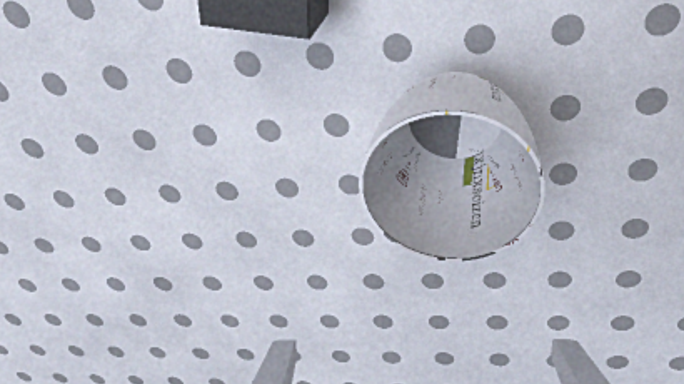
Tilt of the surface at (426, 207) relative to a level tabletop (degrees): 81 degrees
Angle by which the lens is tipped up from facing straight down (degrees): 38 degrees
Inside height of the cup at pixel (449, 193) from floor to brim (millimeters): 53 mm
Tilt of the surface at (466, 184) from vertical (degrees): 17 degrees
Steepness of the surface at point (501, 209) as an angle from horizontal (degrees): 84 degrees
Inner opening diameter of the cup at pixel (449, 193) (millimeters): 59 mm
